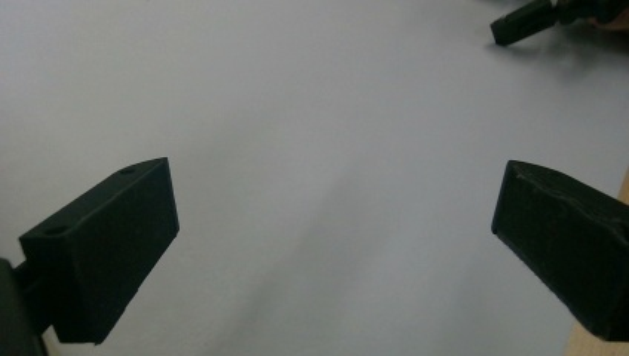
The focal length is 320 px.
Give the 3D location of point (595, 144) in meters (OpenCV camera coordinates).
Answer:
(0.195, -0.023, 0.222)

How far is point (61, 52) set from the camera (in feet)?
0.783

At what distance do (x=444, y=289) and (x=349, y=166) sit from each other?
0.087 m

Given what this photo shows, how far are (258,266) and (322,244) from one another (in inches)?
1.39

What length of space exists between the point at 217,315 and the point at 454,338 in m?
0.114

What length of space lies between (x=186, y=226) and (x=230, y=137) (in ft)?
0.209

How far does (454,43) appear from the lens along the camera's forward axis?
0.265m

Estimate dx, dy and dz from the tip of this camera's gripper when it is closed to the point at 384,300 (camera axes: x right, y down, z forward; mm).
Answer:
(25, 59, 49)

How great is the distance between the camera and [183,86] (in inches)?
8.93

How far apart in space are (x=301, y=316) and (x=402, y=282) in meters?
0.054

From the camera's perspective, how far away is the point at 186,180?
0.189 meters

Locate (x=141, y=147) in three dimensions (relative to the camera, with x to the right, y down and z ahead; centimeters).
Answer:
(-10.7, -1.9, 19.9)

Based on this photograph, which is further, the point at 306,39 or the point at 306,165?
the point at 306,39

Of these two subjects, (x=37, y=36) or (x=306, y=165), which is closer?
(x=306, y=165)

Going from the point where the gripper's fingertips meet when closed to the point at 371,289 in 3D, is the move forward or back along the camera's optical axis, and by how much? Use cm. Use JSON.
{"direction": "forward", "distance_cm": 5.1}

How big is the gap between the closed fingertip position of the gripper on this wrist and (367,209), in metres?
0.079

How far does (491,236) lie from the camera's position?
0.182 metres

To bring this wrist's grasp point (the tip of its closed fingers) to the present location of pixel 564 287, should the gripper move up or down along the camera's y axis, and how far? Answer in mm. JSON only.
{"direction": "down", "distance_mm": 21}

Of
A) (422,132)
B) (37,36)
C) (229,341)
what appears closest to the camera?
(229,341)

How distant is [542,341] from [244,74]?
0.238 metres

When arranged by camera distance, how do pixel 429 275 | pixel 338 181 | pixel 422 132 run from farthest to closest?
pixel 422 132, pixel 338 181, pixel 429 275

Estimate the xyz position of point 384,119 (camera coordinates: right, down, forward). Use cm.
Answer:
(4.8, -4.0, 21.9)

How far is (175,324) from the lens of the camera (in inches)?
5.88

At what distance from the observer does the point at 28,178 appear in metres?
0.183

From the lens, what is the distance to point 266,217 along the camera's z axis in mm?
180

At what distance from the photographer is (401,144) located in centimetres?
21.0
